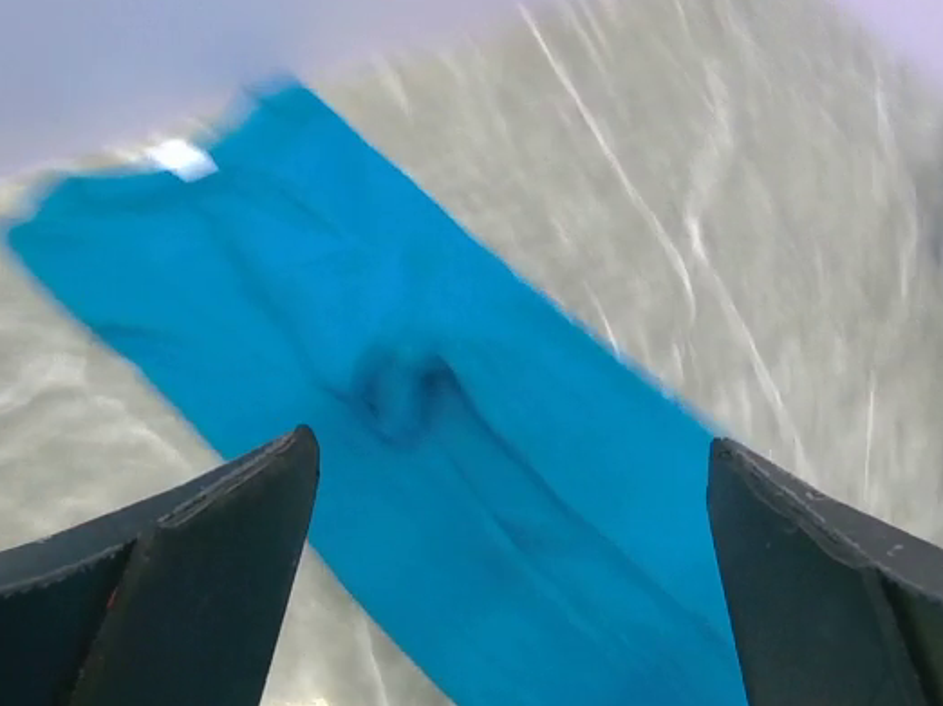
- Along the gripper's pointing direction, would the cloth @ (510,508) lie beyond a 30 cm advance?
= No.
